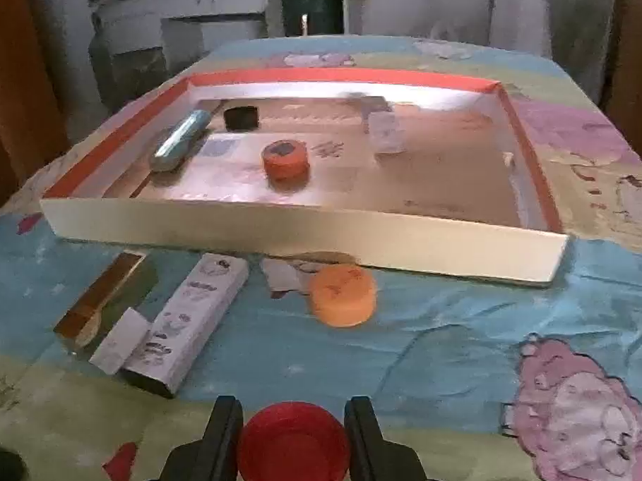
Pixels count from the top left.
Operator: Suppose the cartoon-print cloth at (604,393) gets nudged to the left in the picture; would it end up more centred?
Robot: Yes.
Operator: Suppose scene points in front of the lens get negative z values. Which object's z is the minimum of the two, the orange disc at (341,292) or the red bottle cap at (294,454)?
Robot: The orange disc.
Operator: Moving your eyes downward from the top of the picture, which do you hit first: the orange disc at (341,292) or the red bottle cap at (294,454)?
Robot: The orange disc.
